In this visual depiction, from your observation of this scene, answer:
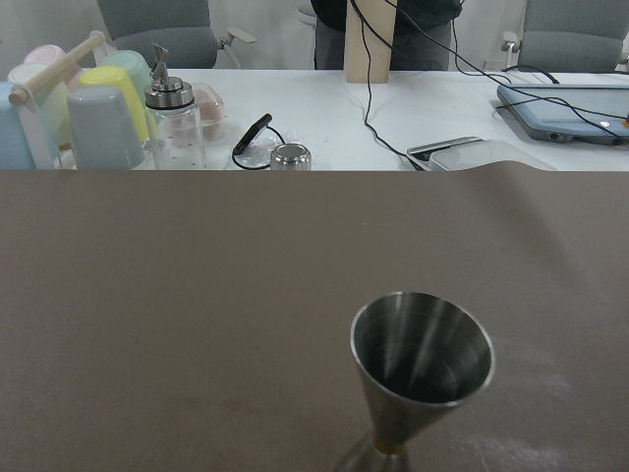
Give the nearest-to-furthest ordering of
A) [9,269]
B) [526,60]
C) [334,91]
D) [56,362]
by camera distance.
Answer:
1. [56,362]
2. [9,269]
3. [334,91]
4. [526,60]

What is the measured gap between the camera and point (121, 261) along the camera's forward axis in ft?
1.18

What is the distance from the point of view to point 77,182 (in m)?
0.45

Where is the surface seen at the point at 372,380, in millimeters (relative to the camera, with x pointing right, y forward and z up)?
(18, 144, -44)

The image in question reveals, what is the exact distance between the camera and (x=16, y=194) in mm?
433

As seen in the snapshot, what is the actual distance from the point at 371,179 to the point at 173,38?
67.24 inches

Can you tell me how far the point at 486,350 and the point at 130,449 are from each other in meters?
0.19

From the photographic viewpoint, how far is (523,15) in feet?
6.90

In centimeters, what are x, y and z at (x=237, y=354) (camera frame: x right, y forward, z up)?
(-4.9, 28.9, -7.3)

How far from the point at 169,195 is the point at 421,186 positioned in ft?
0.81

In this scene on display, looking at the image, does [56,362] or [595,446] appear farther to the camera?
[56,362]

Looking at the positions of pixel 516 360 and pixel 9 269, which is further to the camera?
pixel 9 269

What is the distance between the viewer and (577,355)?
0.967 ft

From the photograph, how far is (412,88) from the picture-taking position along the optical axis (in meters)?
1.00

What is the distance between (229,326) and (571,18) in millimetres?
2249

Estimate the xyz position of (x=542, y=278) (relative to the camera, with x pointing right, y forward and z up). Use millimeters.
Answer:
(175, 353, -31)

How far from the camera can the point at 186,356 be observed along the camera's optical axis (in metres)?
0.29

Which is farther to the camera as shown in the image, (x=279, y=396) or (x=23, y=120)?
(x=23, y=120)

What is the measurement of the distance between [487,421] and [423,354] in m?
0.12

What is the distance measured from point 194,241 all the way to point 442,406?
0.939 ft

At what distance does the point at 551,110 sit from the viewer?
0.82 meters

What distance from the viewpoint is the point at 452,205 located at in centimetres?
43.4

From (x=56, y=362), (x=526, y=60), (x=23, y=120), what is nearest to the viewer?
(x=56, y=362)
